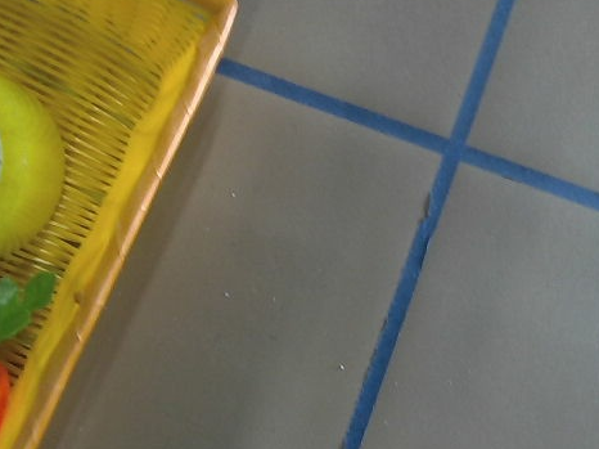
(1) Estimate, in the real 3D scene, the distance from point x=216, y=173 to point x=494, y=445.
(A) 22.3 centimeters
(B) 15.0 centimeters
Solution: A
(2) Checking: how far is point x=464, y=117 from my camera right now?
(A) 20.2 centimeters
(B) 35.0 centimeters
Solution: B
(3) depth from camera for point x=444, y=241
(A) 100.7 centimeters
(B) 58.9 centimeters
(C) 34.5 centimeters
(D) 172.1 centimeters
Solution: C
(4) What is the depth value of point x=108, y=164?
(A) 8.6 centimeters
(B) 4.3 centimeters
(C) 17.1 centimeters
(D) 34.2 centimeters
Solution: D
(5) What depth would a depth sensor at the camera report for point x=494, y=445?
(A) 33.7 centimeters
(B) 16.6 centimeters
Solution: A
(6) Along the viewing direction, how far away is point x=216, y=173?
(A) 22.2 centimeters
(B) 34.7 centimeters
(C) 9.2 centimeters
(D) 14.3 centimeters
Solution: B
